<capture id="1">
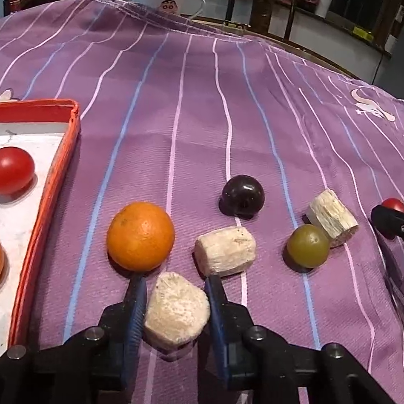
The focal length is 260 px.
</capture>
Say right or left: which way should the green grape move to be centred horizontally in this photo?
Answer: Left
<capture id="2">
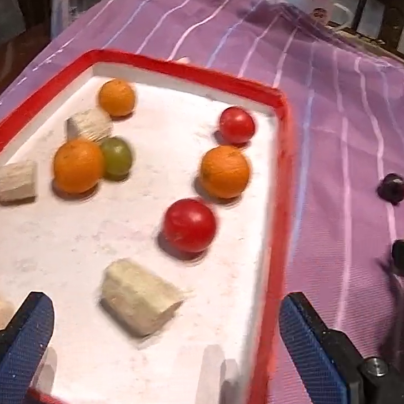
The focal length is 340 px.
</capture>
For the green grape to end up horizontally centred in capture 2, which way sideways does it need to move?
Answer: Right
